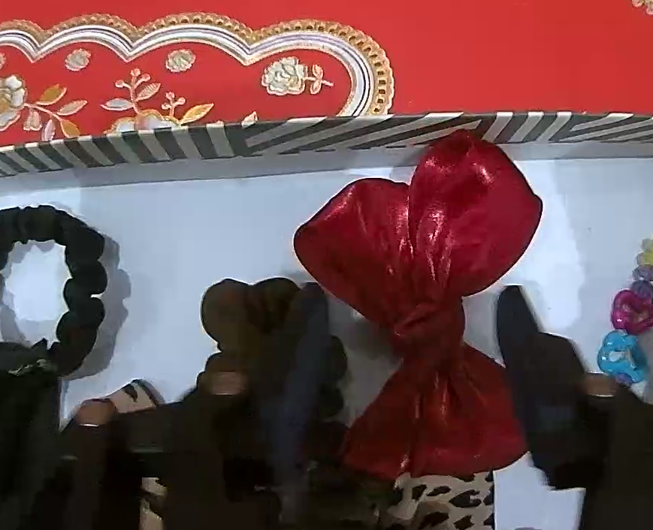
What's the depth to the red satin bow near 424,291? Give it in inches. Maybe 5.0 in.
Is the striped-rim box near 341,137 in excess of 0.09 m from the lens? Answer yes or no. yes
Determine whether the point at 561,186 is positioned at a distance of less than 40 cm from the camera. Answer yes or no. yes
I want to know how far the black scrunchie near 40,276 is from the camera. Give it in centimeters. Looks like 14.7 cm.
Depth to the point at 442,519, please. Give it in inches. 5.3 in.
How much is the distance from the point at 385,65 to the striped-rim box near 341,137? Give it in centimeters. 5.5 cm
